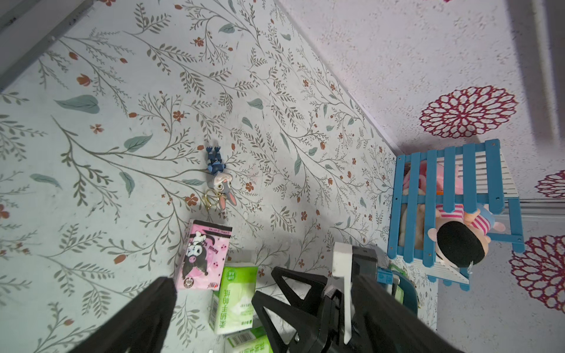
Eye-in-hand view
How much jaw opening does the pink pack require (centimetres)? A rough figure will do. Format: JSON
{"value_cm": 5}

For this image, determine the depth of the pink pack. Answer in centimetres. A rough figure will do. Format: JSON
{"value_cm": 24}

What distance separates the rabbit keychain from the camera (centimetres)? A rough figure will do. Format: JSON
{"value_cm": 26}

